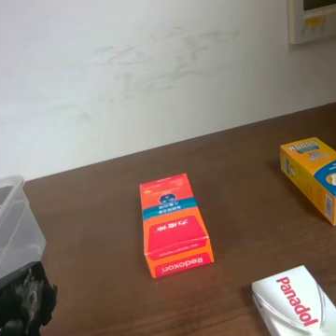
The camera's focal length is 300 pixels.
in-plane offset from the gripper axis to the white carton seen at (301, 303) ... Right: 3.5 in, down: 5.1 in
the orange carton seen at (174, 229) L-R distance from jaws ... Left: 0.8 in
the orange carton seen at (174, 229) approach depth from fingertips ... 7.9 in
